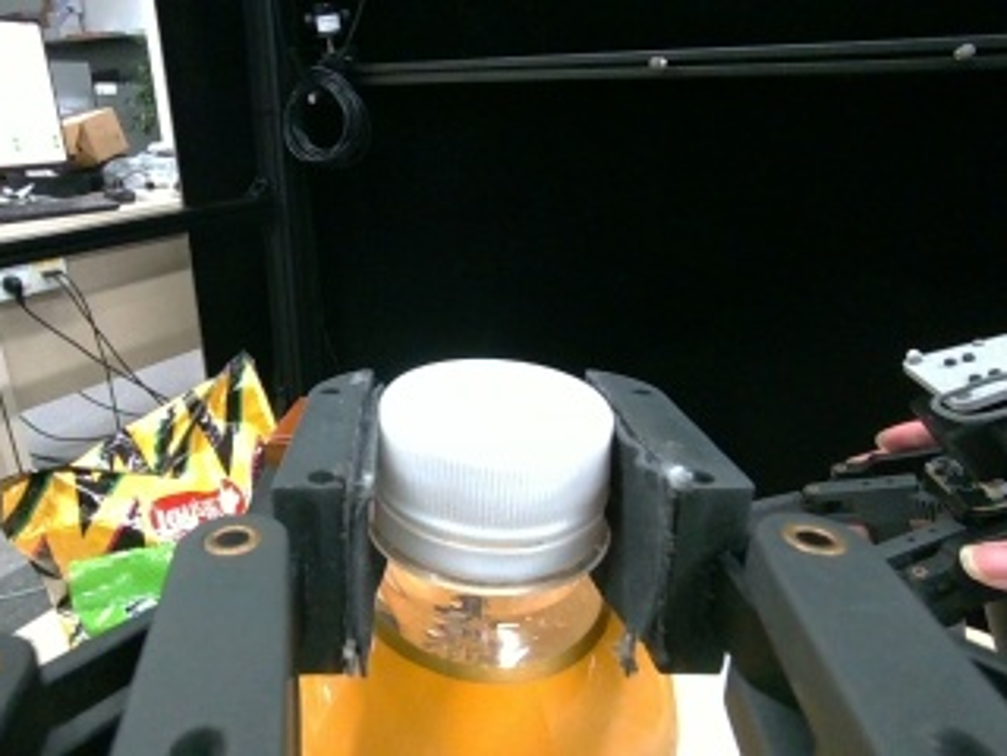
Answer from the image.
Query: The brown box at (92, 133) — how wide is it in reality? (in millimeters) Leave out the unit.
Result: 161
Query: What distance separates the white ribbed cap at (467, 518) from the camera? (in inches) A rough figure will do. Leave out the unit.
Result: 3
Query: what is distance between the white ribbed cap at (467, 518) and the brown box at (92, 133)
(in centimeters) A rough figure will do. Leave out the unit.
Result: 209
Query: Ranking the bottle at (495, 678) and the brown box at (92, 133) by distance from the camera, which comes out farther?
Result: brown box
